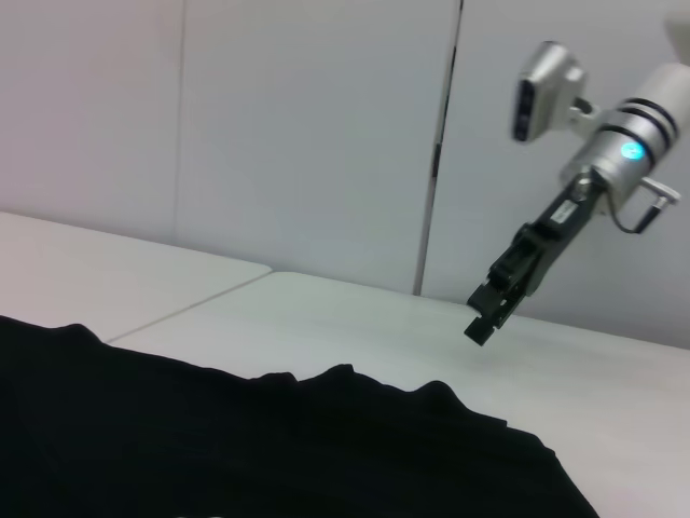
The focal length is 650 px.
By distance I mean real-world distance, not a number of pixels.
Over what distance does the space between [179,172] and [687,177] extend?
2.141 feet

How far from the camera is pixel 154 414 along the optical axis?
45.9cm

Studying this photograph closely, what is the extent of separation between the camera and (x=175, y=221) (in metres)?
0.968

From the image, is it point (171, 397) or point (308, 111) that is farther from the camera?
point (308, 111)

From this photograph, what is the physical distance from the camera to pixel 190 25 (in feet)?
2.942

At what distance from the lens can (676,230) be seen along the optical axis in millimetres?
753

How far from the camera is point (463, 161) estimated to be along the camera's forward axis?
810 millimetres

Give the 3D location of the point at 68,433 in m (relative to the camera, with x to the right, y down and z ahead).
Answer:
(-0.173, 0.110, 0.427)

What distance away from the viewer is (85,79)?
3.177 feet

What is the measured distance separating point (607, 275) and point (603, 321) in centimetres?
5.6

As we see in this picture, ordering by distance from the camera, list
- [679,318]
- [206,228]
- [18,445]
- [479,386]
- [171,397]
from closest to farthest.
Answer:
[18,445], [171,397], [479,386], [679,318], [206,228]

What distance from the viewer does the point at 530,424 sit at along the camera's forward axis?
0.518 meters

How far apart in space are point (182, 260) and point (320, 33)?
1.153 feet

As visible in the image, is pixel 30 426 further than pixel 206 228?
No

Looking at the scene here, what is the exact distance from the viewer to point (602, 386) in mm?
613

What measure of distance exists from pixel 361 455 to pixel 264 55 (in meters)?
0.605

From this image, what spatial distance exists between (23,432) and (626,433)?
0.440 metres

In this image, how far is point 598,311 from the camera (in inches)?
31.27

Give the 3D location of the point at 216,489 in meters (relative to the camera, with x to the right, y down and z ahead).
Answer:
(-0.070, 0.131, 0.383)

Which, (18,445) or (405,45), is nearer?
(18,445)

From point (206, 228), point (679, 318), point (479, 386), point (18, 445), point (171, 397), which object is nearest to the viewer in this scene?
point (18, 445)

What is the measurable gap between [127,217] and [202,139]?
177 mm

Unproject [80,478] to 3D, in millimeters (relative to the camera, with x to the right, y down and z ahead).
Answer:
(-148, 124, 382)
